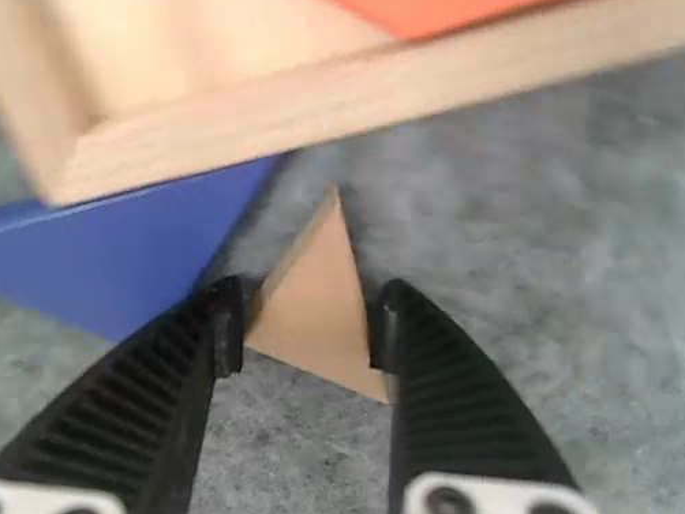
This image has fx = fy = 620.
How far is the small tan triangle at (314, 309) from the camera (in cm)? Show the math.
True span ≈ 2.3 cm
Opposite edges: (249, 327), (361, 297)
Span in pixels = √((361 − 249)² + (327 − 297)²) = 116 px
Distance = focal length × true span ÷ span in pixels = 620 × 2.3 ÷ 116 = 12.3 cm
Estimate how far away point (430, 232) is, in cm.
12.5
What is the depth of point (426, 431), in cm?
8.7
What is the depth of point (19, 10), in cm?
9.3
